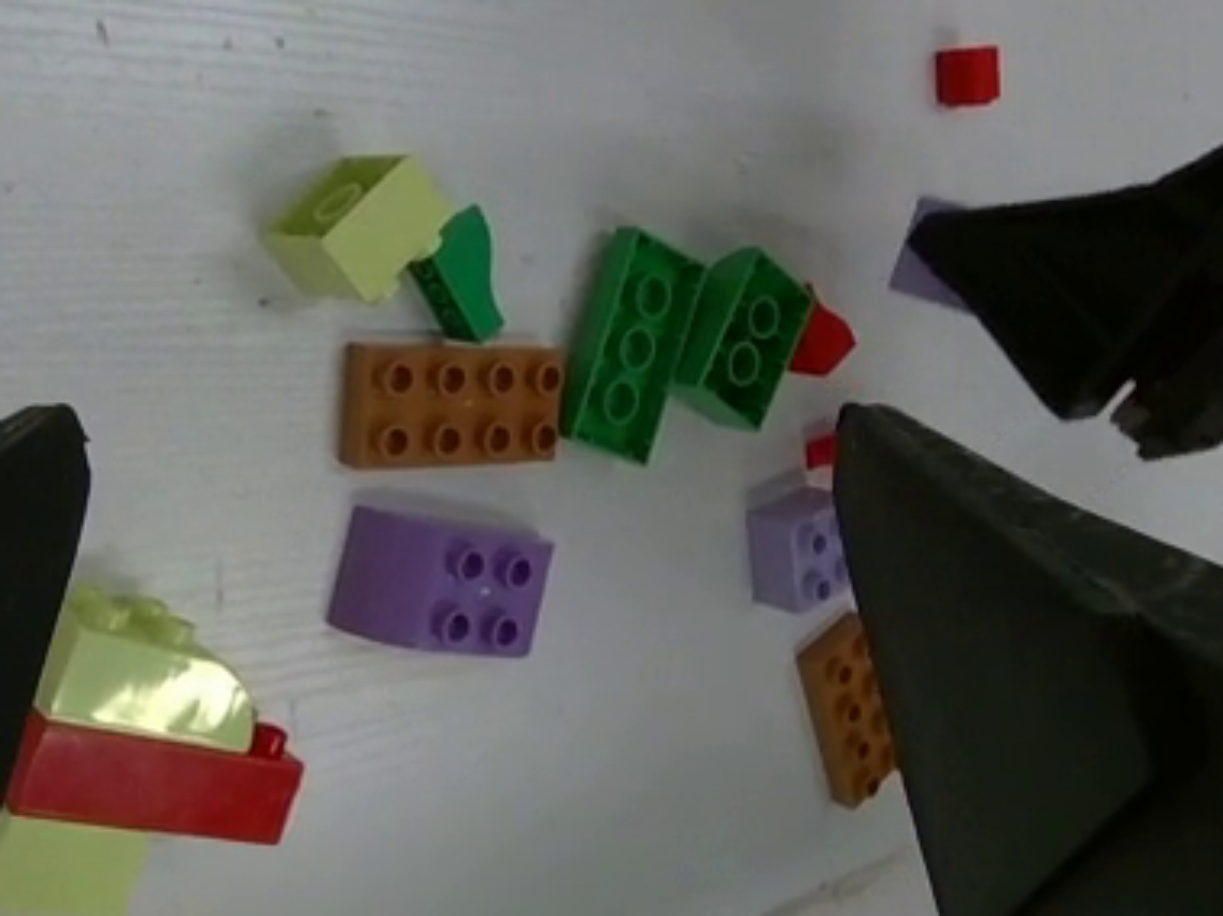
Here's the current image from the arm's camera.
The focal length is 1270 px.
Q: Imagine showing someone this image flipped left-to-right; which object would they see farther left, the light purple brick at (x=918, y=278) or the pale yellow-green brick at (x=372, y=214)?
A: the light purple brick
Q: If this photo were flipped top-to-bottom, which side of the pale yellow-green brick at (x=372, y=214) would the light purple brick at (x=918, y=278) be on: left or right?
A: right
